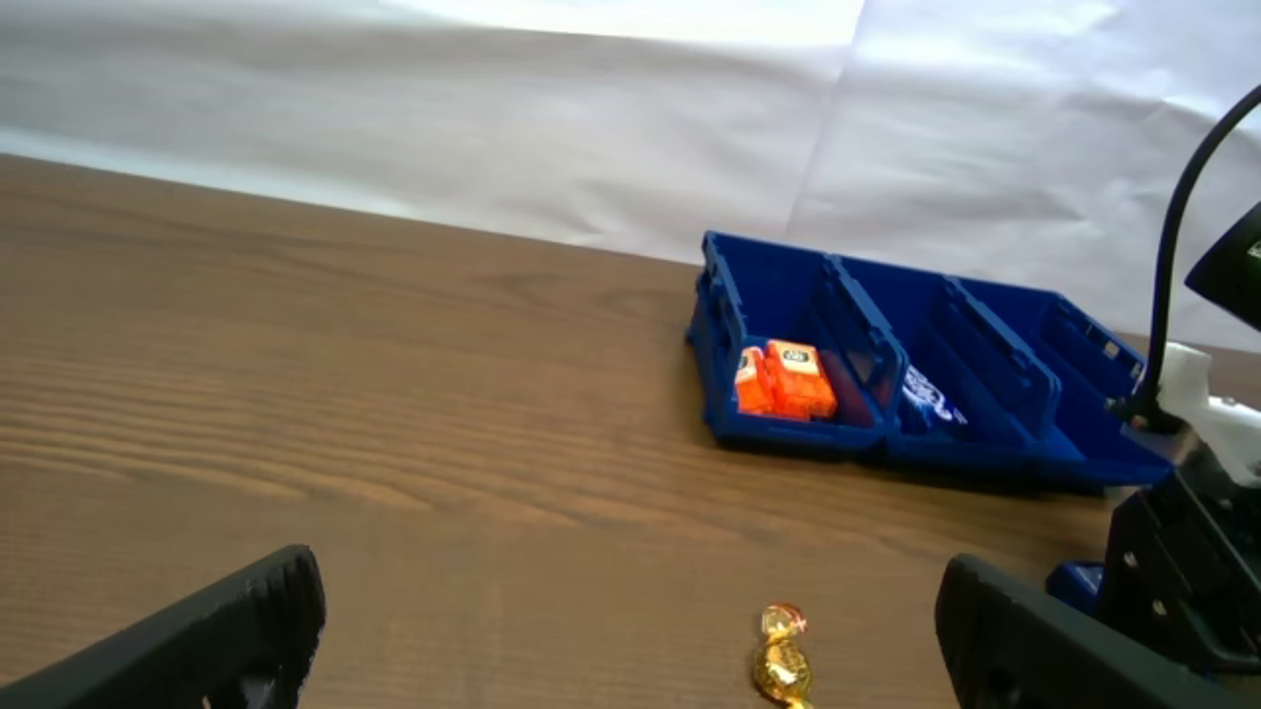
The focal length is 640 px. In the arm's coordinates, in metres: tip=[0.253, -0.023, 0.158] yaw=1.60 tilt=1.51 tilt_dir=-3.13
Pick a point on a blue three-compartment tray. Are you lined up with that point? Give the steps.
Blue three-compartment tray: at (1021, 361)
Where the gripper would land, going straight down: below the picture
Error right in the picture ~ 0.258 m
Error up in the picture ~ 0.292 m
Picture right, in the arm's axes = (cos(yaw), sin(yaw)) = (cos(1.60), sin(1.60)) = (-0.029, 1.000)
Picture up, in the arm's axes = (-sin(yaw), cos(yaw)) = (-1.000, -0.029)
Move = error right * picture right + error up * picture up = 0.258 * (-0.029, 1.000) + 0.292 * (-1.000, -0.029) = (-0.299, 0.250) m
Goal = tip + move = (0.253, -0.023) + (-0.299, 0.250) = (-0.046, 0.227) m
Distance to move = sqrt((-0.299)**2 + 0.250**2) = 0.390 m
Lined up (within 0.02 m)? 0.390 >= 0.02, so no
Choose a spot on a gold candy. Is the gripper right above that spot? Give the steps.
Gold candy: at (781, 668)
Where the gripper would land, going straight down: below the picture
Error right in the picture ~ 0.094 m
Error up in the picture ~ 0.101 m
Picture right, in the arm's axes = (cos(yaw), sin(yaw)) = (cos(1.60), sin(1.60)) = (-0.029, 1.000)
Picture up, in the arm's axes = (-sin(yaw), cos(yaw)) = (-1.000, -0.029)
Move = error right * picture right + error up * picture up = 0.094 * (-0.029, 1.000) + 0.101 * (-1.000, -0.029) = (-0.104, 0.091) m
Goal = tip + move = (0.253, -0.023) + (-0.104, 0.091) = (0.149, 0.068) m
Distance to move = sqrt((-0.104)**2 + 0.091**2) = 0.138 m
Lined up (within 0.02 m)? 0.138 >= 0.02, so no
